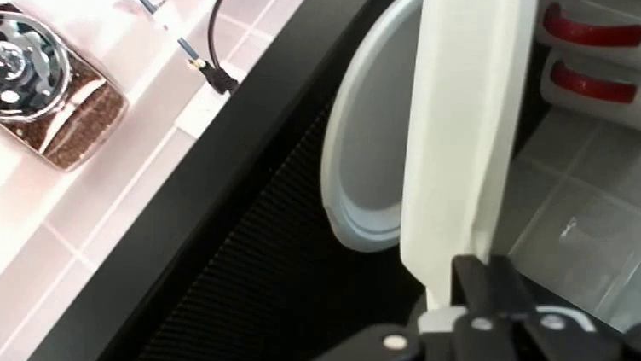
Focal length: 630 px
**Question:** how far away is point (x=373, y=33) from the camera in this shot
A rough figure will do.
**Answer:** 38 centimeters.

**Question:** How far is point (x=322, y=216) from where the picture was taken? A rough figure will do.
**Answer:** 45 centimeters.

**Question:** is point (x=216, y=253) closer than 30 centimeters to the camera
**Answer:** Nope.

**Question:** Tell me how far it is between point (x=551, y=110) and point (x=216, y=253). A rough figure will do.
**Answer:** 45 centimeters.

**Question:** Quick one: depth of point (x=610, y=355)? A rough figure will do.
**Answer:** 11 centimeters.

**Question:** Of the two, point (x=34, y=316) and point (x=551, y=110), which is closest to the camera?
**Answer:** Point (x=551, y=110).

